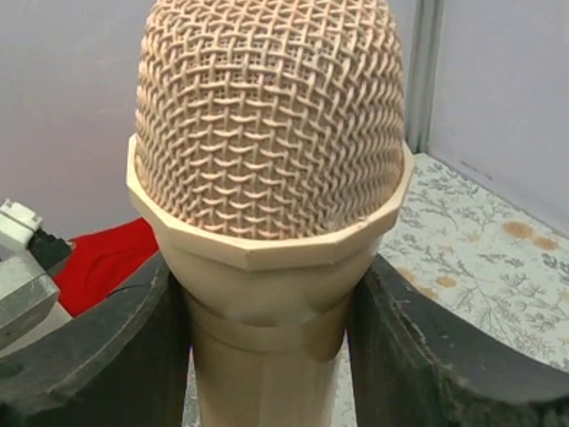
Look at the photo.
Where along the depth axis is the surface at [103, 238], counting from the camera in inches?
29 inches
distance camera the surface at [397, 311]
I need it in inches.
4 inches
At what distance from the camera does the surface at [210, 368] appear in inches?
5 inches
I want the one farther from the camera, the surface at [239, 316] or the surface at [527, 278].
the surface at [527, 278]
Along the viewing direction, how far away is the surface at [167, 304] in inches?
4 inches
